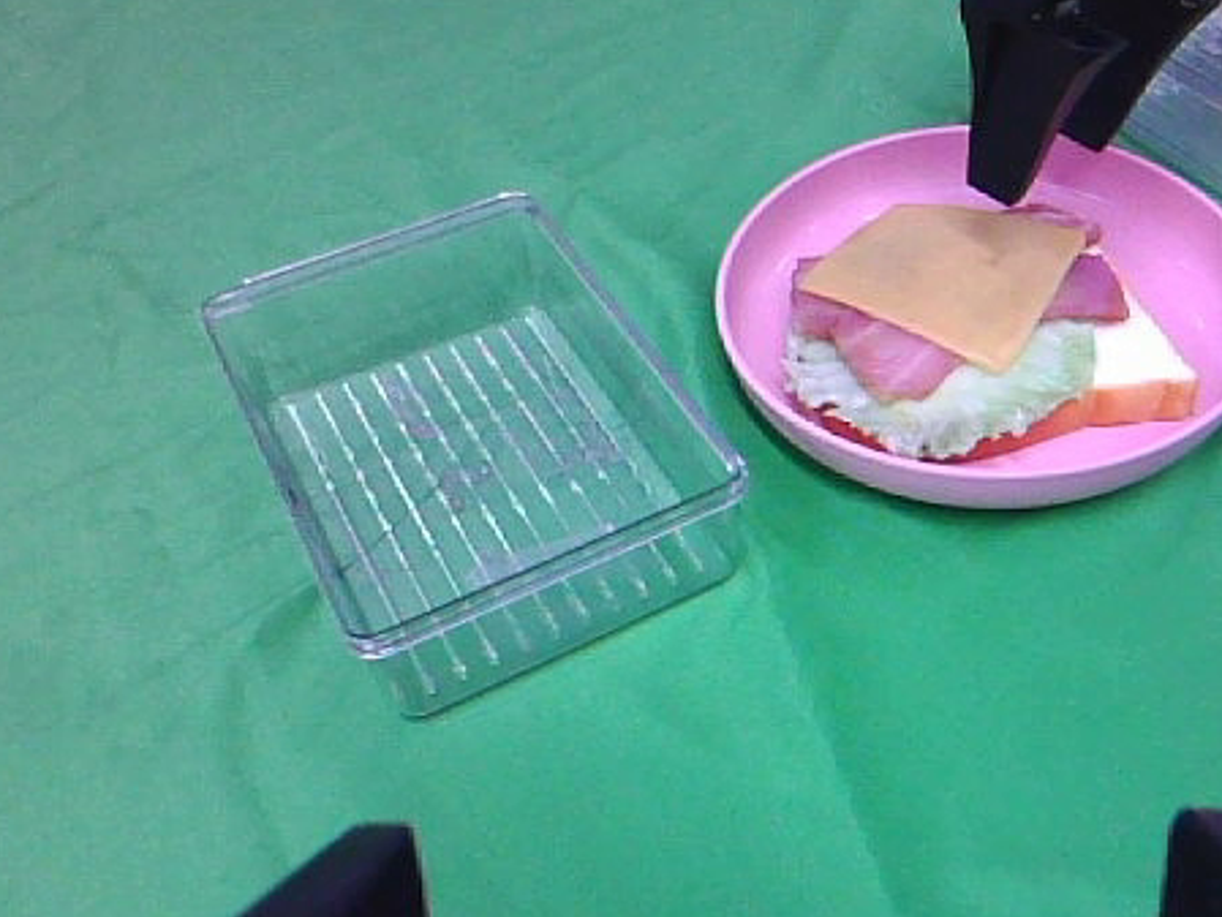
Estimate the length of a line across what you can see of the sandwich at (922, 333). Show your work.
Physical size ≈ 14.1 cm
Edges: (787, 333), (1163, 333)
Apparent size = 1163 − 787 = 376 px
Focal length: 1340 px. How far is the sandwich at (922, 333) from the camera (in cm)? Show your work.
Depth = focal length × physical size / apparent size = 1340 × 14.1 / 376 = 50.2 cm
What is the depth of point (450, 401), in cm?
52.6
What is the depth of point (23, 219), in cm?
61.6
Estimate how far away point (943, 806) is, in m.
0.402
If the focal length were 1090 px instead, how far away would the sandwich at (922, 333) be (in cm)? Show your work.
Depth = focal length × physical size / apparent size = 1090 × 14.1 / 376 = 40.9 cm
